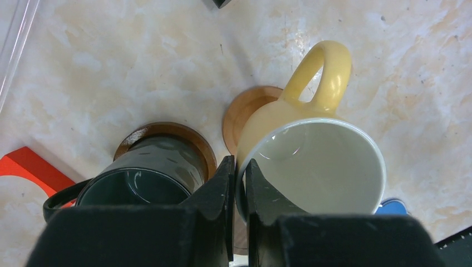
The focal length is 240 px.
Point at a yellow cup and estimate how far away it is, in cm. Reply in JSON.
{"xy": [316, 155], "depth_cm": 18.8}
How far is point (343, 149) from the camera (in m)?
0.159
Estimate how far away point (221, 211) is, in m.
0.069
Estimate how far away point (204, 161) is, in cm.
25.1
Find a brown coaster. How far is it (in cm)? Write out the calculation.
Pixel: (259, 95)
Opposite edges: (224, 140), (265, 86)
Size in pixels = sqrt((265 - 224)^2 + (140 - 86)^2) = 68 px
True size: about 7.0 cm
Distance = focal length * true size / size in pixels = 240 * 7.0 / 68 = 24.7 cm
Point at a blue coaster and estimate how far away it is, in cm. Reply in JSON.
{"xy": [392, 207], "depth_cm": 30.0}
